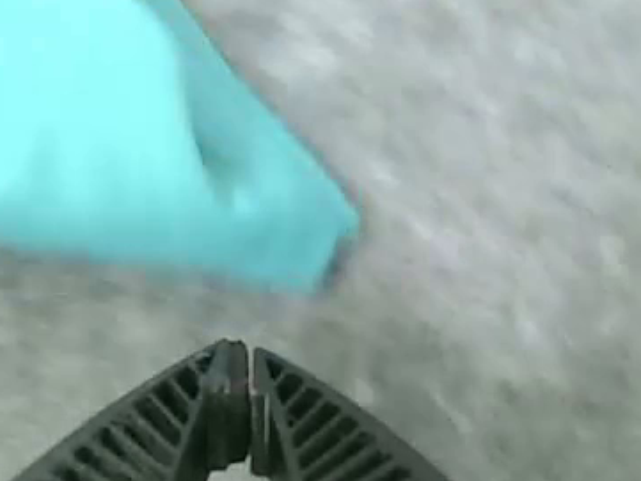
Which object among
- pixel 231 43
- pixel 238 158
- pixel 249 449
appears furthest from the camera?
pixel 231 43

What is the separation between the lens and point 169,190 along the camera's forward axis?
15.3 cm

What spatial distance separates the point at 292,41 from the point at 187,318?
0.233 ft

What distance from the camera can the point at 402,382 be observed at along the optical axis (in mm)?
166

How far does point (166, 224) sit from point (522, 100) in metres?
0.09

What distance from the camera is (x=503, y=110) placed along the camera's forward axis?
188 mm

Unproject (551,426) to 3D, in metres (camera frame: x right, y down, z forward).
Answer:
(0.047, 0.038, 0.165)

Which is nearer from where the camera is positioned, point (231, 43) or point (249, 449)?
point (249, 449)

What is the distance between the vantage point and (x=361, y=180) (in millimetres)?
180

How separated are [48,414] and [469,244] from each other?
95 millimetres

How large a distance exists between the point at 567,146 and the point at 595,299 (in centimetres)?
3.6

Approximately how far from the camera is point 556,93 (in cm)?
19.0

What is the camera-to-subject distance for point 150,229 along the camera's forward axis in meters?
0.15

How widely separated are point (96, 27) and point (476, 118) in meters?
0.09

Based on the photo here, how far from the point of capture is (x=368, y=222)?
17.7cm

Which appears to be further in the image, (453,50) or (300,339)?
(453,50)

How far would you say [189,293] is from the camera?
169 mm

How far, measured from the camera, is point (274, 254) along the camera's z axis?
164 mm

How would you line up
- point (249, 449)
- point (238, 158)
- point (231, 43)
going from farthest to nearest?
1. point (231, 43)
2. point (238, 158)
3. point (249, 449)

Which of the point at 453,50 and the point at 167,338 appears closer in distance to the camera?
the point at 167,338

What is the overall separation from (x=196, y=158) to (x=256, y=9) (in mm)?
56

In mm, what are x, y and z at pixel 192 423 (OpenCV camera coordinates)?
(-18, 25, 110)

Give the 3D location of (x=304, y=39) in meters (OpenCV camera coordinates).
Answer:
(-0.004, -0.048, 0.191)
